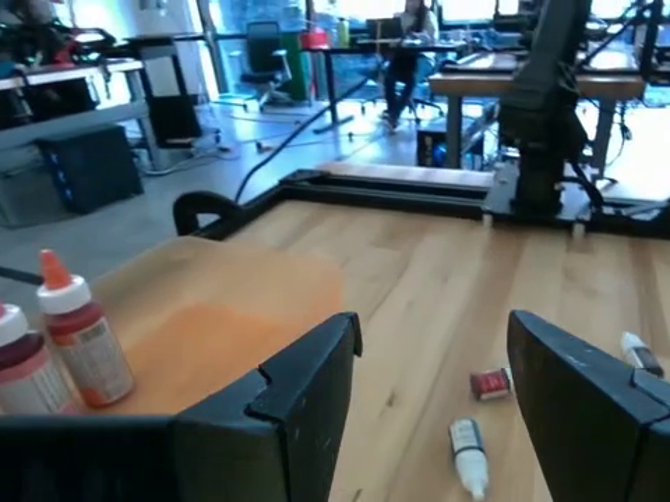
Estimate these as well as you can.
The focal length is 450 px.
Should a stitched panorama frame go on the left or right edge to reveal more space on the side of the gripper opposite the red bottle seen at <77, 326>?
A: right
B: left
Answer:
A
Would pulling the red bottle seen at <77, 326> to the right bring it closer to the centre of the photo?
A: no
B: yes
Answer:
B
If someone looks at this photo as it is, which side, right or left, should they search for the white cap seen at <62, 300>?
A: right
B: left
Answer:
B
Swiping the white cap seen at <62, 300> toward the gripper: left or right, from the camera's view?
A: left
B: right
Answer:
B
